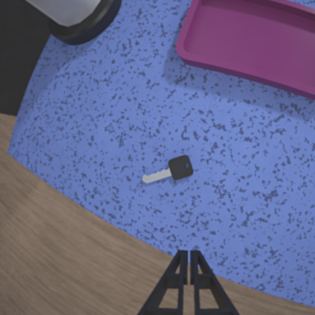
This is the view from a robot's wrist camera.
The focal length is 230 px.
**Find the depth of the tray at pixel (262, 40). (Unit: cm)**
Around 17.0 cm.

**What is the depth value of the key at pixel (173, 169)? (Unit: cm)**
That's 19.2 cm.

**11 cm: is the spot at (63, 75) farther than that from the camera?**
yep

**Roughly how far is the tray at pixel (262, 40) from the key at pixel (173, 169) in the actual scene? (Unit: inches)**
~5.4 in

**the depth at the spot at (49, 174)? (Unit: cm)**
Depth: 23.7 cm.

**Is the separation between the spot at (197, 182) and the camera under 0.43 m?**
yep

